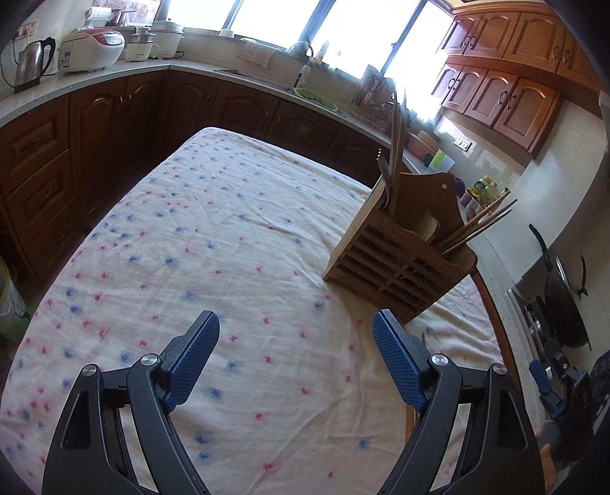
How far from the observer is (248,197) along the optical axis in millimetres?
346

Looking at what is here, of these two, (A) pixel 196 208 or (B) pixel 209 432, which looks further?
(A) pixel 196 208

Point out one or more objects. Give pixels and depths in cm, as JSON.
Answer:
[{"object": "counter", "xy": [229, 236], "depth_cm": 27.6}, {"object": "utensil holder", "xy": [397, 251], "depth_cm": 23.8}]

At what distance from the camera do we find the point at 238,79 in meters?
0.980

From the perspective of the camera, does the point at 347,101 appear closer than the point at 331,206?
No

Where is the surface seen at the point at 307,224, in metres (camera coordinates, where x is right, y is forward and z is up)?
(0.021, 0.359, 0.039)

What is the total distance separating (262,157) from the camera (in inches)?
18.38

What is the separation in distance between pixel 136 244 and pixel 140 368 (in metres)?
0.192

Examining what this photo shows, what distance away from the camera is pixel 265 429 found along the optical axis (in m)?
0.146

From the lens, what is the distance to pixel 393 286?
0.269 m

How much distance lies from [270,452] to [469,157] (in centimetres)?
183.7

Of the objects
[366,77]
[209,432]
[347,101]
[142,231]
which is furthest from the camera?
[347,101]

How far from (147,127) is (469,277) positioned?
65.62 inches

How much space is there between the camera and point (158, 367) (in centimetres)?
6.7

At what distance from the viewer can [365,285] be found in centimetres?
28.0

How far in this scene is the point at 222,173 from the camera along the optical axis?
36.7 centimetres

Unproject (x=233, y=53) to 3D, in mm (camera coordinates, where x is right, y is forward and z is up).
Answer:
(-442, 1235, 1443)

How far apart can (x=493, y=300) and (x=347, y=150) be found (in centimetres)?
108.2
